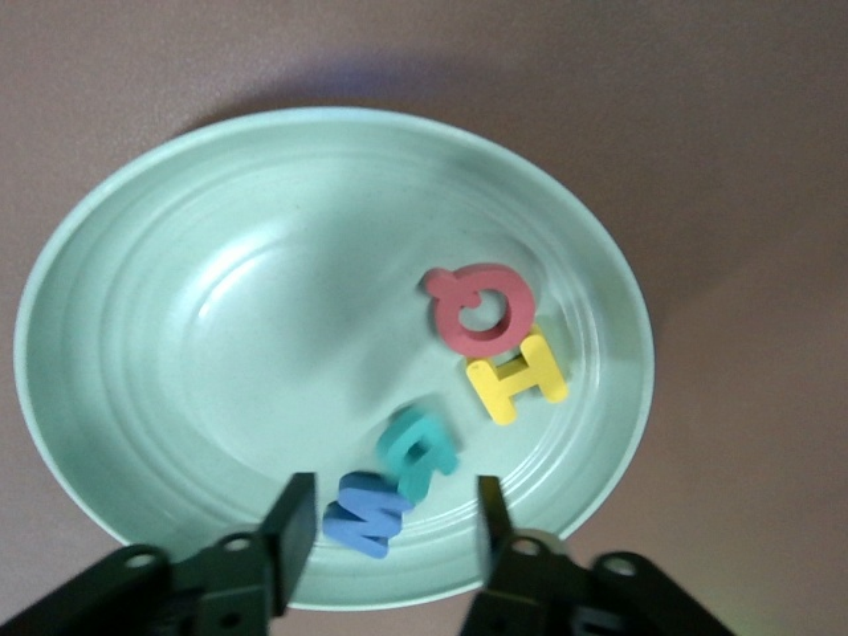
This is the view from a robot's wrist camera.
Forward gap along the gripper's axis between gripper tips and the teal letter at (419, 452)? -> 0.029 m or so.
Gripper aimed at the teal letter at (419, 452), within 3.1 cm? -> yes
